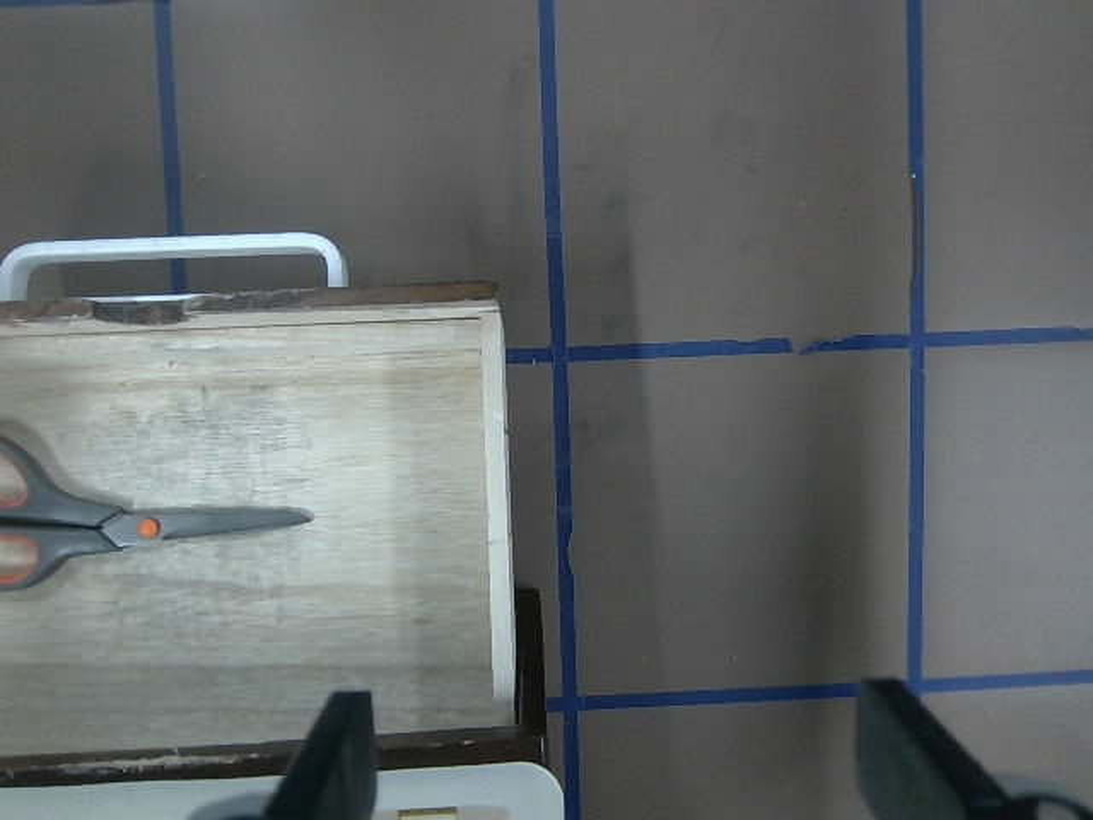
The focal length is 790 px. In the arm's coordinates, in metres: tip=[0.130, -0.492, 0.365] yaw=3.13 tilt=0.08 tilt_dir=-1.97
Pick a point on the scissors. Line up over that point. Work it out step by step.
Scissors: at (52, 525)
Where the gripper would land: (557, 483)
Offset right in the image ≈ -0.260 m
Offset up in the image ≈ -0.001 m
Image right, in the arm's axes = (cos(yaw), sin(yaw)) = (cos(3.13), sin(3.13)) = (-1.000, 0.012)
Image up, in the arm's axes = (-sin(yaw), cos(yaw)) = (-0.012, -1.000)
Move = offset right · image right + offset up · image up = -0.260 · (-1.000, 0.012) + (-0.001) · (-0.012, -1.000) = (0.260, -0.002) m
New position = tip + move = (0.130, -0.492) + (0.260, -0.002) = (0.390, -0.494) m
Distance to move = √(0.260² + (-0.002)²) = 0.260 m
Already lined up (within 0.02 m)? 0.260 ≥ 0.02, so no
